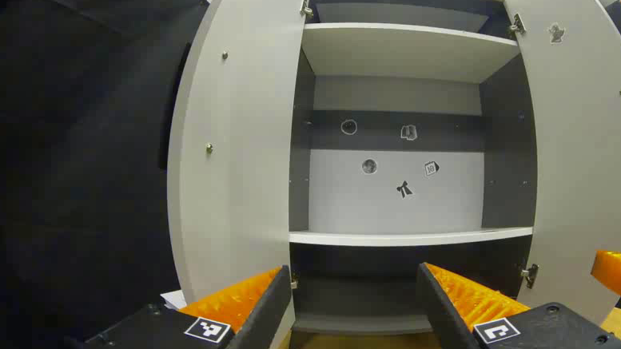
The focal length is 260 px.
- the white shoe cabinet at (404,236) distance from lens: 39.6 cm
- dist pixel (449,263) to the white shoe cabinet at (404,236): 31.5 cm
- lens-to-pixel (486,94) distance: 52.4 cm
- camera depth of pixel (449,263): 57.6 cm
